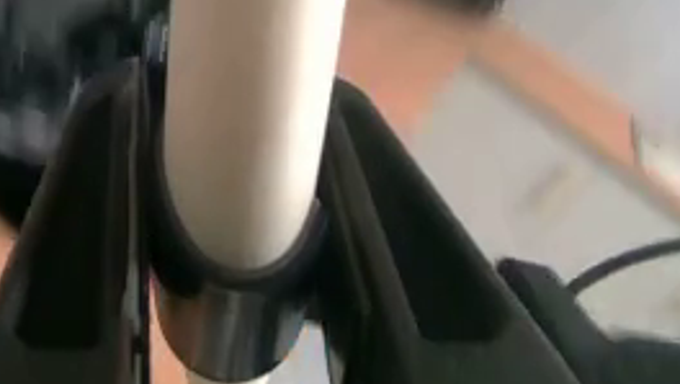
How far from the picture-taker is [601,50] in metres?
2.163

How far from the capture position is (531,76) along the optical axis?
6.374 feet

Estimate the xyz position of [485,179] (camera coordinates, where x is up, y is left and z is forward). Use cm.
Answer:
(3.2, -30.5, 191.9)

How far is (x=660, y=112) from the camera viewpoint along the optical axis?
218.3 centimetres

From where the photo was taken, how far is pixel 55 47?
0.826 m

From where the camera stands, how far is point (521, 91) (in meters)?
1.850

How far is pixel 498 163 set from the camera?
189.6 centimetres

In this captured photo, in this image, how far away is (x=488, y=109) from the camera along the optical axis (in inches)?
73.40

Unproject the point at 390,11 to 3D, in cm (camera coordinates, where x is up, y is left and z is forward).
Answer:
(35.9, -9.5, 169.1)

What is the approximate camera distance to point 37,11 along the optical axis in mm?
840

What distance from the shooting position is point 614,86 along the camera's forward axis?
2.186 metres
